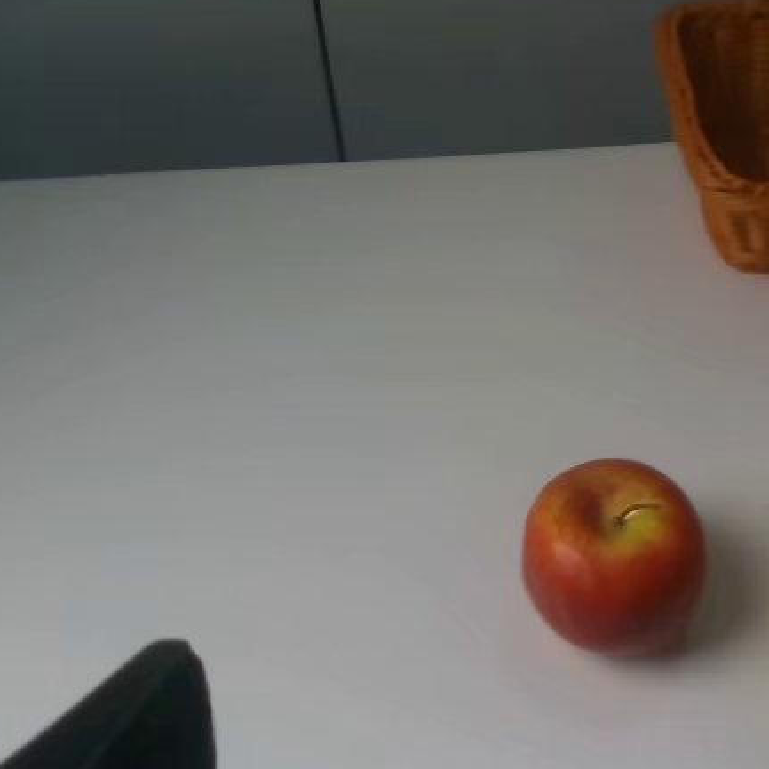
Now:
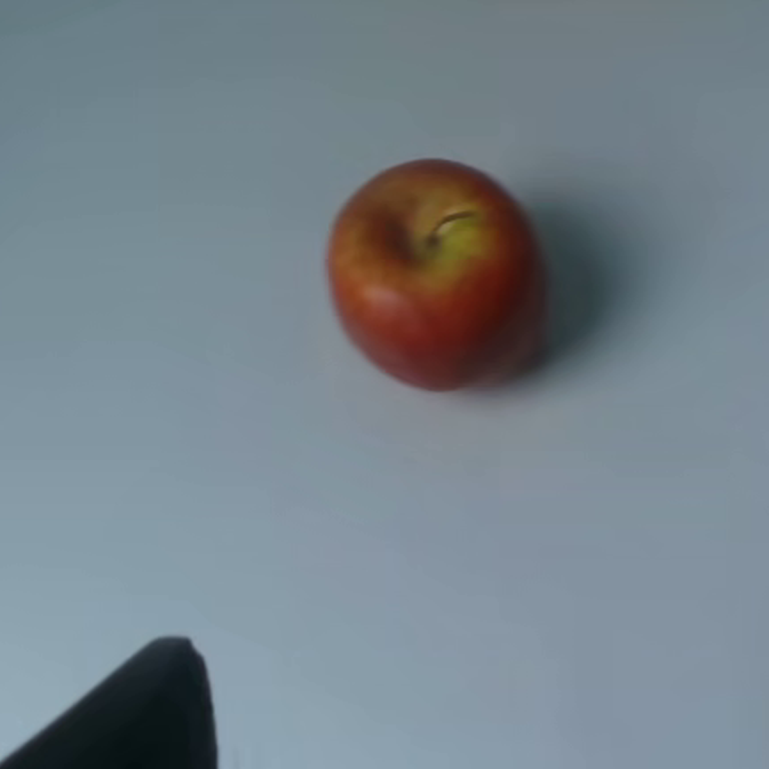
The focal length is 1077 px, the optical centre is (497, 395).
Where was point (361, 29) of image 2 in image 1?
[591, 357]
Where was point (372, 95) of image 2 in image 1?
[587, 407]
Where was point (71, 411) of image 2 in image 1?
[283, 590]
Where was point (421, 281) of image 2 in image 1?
[603, 550]
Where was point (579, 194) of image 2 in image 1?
[743, 525]
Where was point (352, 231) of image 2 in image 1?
[558, 497]
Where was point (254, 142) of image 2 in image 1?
[485, 420]
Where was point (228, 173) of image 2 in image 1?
[458, 437]
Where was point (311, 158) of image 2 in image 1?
[527, 443]
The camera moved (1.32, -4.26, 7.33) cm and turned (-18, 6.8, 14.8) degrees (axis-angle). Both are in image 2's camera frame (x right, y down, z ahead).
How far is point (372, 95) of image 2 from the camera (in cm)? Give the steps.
Same point in image 1: (587, 407)
Lens distortion: small
With the camera's turn undone = (587, 407) rotated by (18, -6.8, -14.8) degrees = (415, 54)
Shift in x = 415 - 372 = 43 px
Pixels from centre = 415 - 497 = -82 px
Depth = (focal length * move right - pixels from centre * move ahead) / shift = (1077 * 1.32 - (-82) * 7.33) / 43 = (1421.64 - (-601.06)) / 43 = 2022.7 / 43 = 47.0 cm
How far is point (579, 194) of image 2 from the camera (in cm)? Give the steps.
Same point in image 1: (743, 525)
Lens distortion: small
With the camera's turn undone = (743, 525) rotated by (18, -6.8, -14.8) degrees = (596, 136)
Shift in y = 136 - 194 = -58 px
Pixels from centre = 136 - 395 = -259 px
Depth = (focal length * move down - pixels from centre * move ahead) / shift = (1077 * (-4.26) - (-259) * 7.33) / (-58) = (-4588.02 - (-1898.47)) / (-58) = -2689.55 / (-58) = 46.4 cm
